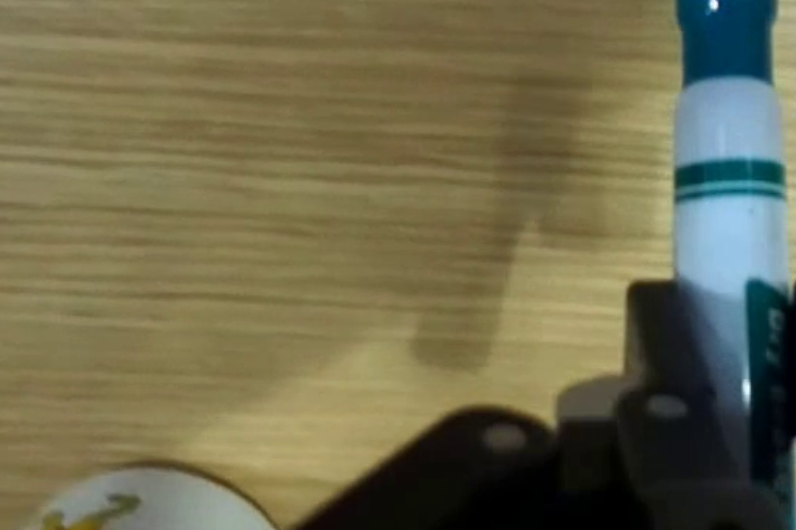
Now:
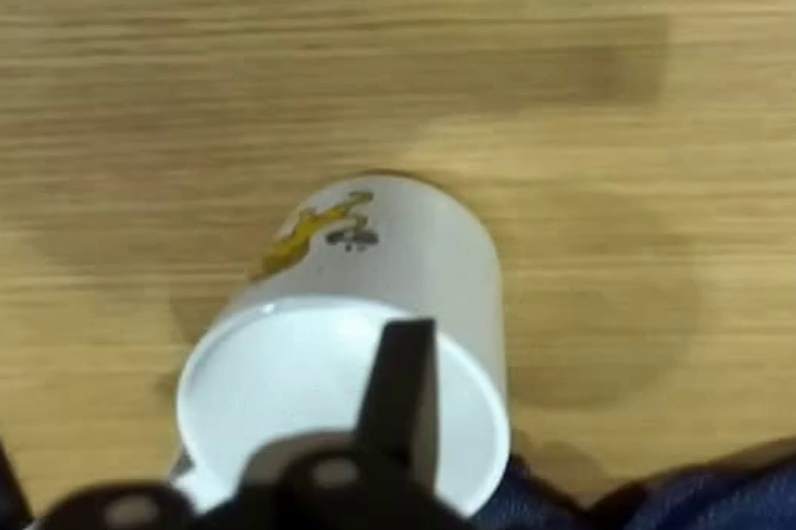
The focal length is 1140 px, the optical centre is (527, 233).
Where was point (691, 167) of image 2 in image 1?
hidden
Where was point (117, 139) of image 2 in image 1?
out of view
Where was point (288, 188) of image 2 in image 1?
[42, 474]
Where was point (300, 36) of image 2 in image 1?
[68, 301]
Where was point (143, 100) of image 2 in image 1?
out of view
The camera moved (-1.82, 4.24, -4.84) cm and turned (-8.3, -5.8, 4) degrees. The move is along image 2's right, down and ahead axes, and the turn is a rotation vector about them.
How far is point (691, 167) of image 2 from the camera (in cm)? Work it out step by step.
Same point in image 1: hidden, so can't triangulate
Depth by eye ≈ 37.3 cm
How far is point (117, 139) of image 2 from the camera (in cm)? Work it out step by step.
Same point in image 1: out of view, so can't triangulate
Depth by eye ≈ 37.8 cm
